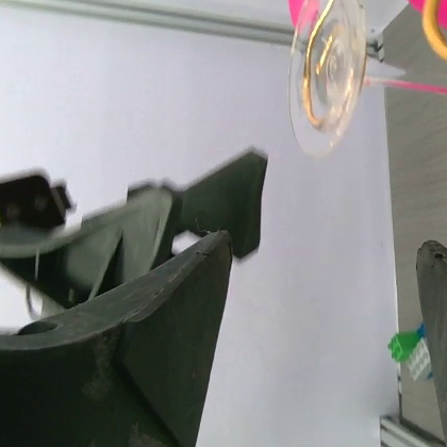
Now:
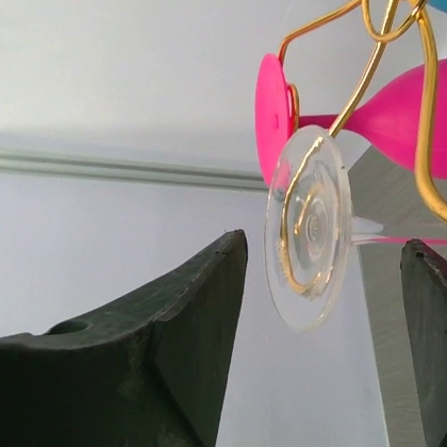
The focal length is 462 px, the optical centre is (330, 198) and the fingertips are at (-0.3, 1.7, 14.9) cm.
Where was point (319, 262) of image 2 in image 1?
[335, 98]
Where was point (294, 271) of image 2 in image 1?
[313, 105]
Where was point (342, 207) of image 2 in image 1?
[358, 47]
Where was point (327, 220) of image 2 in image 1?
[345, 60]
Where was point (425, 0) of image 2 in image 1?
out of view
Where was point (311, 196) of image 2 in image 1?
[333, 37]
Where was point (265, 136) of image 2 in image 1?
out of view
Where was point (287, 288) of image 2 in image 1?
[306, 120]
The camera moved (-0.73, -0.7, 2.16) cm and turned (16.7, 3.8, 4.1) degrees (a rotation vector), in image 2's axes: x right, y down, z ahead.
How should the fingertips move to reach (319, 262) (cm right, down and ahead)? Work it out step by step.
Match in image 1: (335, 98)
Lens distortion: small
With the camera's turn undone = (335, 98) rotated by (-16.7, -3.8, -4.1) degrees = (302, 235)
Disparity in y = 235 - 262 = -27 px
Pixels from centre = 235 - 198 = 37 px
Depth = (focal length * move down - pixels from centre * move ahead) / disparity = (462 * (-0.7) - 37 * 2.16) / (-27) = (-323.4 - 79.92) / (-27) = -403.32 / (-27) = 14.9 cm
Right of the camera = (x - centre x) * depth / focal length = (319 - 330) * 14.9 / 462 = -0.4 cm
Down from the camera = (y - centre y) * depth / focal length = (262 - 198) * 14.9 / 462 = 2.1 cm
Offset = (right, down, depth) - fingertips = (-0.4, 2.1, 14.9) - (-0.3, 1.7, 14.9) = (-0.1, 0.4, 0.0) cm
Between the fingers? yes
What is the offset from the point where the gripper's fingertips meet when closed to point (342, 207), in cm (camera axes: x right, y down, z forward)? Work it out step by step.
Match in image 1: (358, 47)
Lens distortion: small
With the camera's turn undone = (358, 47) rotated by (-16.7, -3.8, -4.1) degrees = (321, 186)
Disparity in x = 321 - 342 = -21 px
Pixels from centre = 321 - 330 = -9 px
Depth = (focal length * move right - pixels from centre * move ahead) / disparity = (462 * (-0.73) - (-9) * 2.16) / (-21) = (-337.26 - (-19.44)) / (-21) = -317.82 / (-21) = 15.1 cm
Right of the camera = (x - centre x) * depth / focal length = (342 - 330) * 15.1 / 462 = 0.4 cm
Down from the camera = (y - centre y) * depth / focal length = (207 - 198) * 15.1 / 462 = 0.3 cm
Offset = (right, down, depth) - fingertips = (0.4, 0.3, 15.1) - (-0.3, 1.7, 14.9) = (0.7, -1.4, 0.2) cm
Between the fingers? maybe
